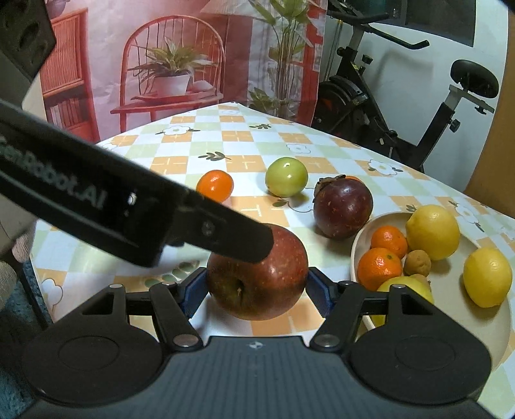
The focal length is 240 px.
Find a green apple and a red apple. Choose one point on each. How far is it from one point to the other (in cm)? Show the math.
Green apple: pixel (286, 175), depth: about 25.6 cm
Red apple: pixel (263, 290), depth: about 11.5 cm
Difference across the image: about 8.4 cm
Depth difference = 25.6 - 11.5 = 14.1 cm
Straight-line distance = sqrt(difference across the image^2 + depth difference^2) = sqrt(8.4^2 + 14.1^2) = 16.4 cm
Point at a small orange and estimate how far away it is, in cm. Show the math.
Pixel: (215, 185)
Edge pixels: (202, 176), (231, 193)
Apparent span = sqrt((231 - 202)^2 + (193 - 176)^2) = 34 px
True span: about 3.6 cm
Depth = focal length * true span / apparent span = 240 * 3.6 / 34 = 25.4 cm
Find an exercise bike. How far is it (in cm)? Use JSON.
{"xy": [347, 112], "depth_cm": 105.4}
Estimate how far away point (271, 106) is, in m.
1.054
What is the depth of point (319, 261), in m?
0.209
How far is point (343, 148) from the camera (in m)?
0.433
